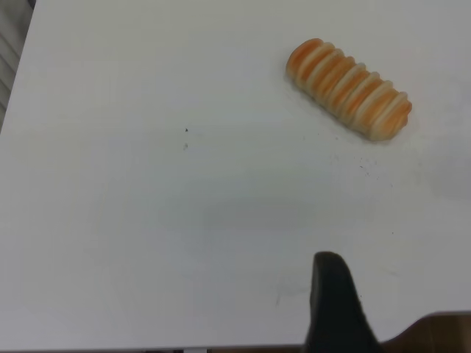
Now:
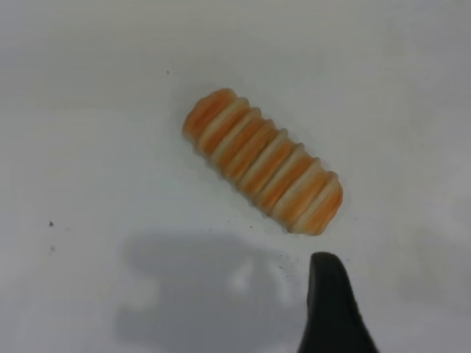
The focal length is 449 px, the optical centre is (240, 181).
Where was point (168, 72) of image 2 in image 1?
[273, 48]
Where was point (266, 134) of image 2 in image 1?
[349, 63]
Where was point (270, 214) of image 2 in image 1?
[353, 120]
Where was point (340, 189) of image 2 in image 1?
[409, 103]
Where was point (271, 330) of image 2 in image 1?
[358, 207]
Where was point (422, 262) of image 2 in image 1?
out of view
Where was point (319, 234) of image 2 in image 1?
[394, 136]
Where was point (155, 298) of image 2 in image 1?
[267, 183]
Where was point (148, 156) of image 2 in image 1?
[260, 96]
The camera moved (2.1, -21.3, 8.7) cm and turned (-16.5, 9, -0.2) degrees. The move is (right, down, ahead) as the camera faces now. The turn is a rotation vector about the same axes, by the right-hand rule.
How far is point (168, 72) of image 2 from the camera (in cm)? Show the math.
Same point in image 1: (273, 48)
Lens distortion: small
Corrected for the turn = (273, 48) rotated by (16.5, -9, 0.2) degrees = (202, -111)
Shift in y = -111 − 72 = -183 px
Pixels from centre = -111 − 181 = -292 px
Depth = (focal length × move down − pixels from centre × move ahead) ÷ shift = (449 × (-21.3) − (-292) × 8.7) ÷ (-183) = (-9563.7 − (-2540.4)) ÷ (-183) = -7023.3 ÷ (-183) = 38.4 cm
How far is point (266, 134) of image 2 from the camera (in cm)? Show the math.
Same point in image 1: (349, 63)
Lens distortion: small
Corrected for the turn = (349, 63) rotated by (16.5, -9, 0.2) degrees = (286, -85)
Shift in y = -85 − 134 = -219 px
Pixels from centre = -85 − 181 = -266 px
Depth = (focal length × move down − pixels from centre × move ahead) ÷ shift = (449 × (-21.3) − (-266) × 8.7) ÷ (-219) = (-9563.7 − (-2314.2)) ÷ (-219) = -7249.5 ÷ (-219) = 33.1 cm
